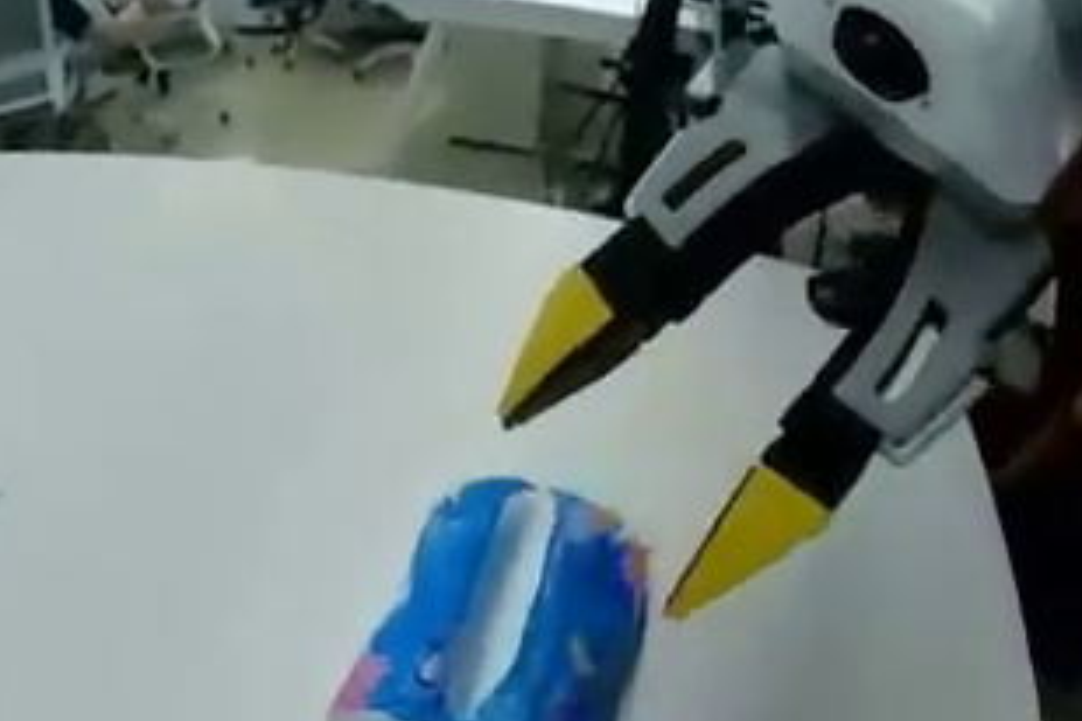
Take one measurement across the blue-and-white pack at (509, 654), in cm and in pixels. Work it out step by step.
True size ≈ 9.1 cm
Opposite edges: (386, 616), (624, 691)
Size in the image = √((624 − 386)² + (691 − 616)²) = 250 px
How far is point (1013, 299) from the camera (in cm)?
13.7
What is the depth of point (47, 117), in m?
2.08
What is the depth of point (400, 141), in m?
2.66
